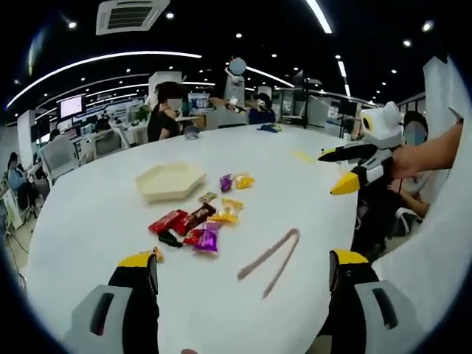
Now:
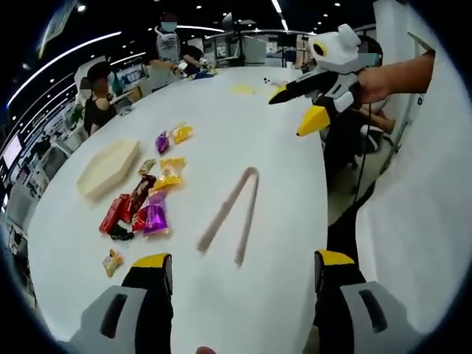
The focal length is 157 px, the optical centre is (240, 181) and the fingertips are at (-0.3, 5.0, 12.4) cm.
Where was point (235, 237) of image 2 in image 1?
[269, 277]
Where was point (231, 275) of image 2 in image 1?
[258, 304]
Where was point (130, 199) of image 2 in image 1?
[188, 217]
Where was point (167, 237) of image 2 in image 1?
[213, 258]
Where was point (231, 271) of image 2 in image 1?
[258, 301]
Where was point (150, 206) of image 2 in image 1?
[207, 230]
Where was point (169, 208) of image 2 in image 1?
[221, 237]
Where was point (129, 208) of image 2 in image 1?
[185, 224]
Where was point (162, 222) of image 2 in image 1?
[213, 245]
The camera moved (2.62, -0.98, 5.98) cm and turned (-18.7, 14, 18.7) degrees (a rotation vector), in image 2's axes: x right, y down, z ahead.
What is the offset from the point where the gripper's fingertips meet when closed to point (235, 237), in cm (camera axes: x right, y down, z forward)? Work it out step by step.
Same point in image 1: (269, 277)
Lens distortion: too large to triangulate
Depth by eye: about 17.5 cm
Right of the camera: about -0.5 cm
Down from the camera: about 6.6 cm
From the fingertips = (right, down, depth) - fingertips = (-0.5, 6.6, 17.5) - (-0.3, 5.0, 12.4) = (-0.2, 1.6, 5.1) cm
If I closed now, would that point be between the fingertips? no
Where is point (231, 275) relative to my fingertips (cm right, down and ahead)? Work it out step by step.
Same point in image 1: (258, 304)
Lens distortion: too large to triangulate
Depth by eye: about 14.5 cm
Right of the camera: about -0.9 cm
Down from the camera: about 10.0 cm
From the fingertips = (right, down, depth) - fingertips = (-0.9, 10.0, 14.5) - (-0.3, 5.0, 12.4) = (-0.6, 5.0, 2.1) cm
If I closed now, would that point be between the fingertips? no
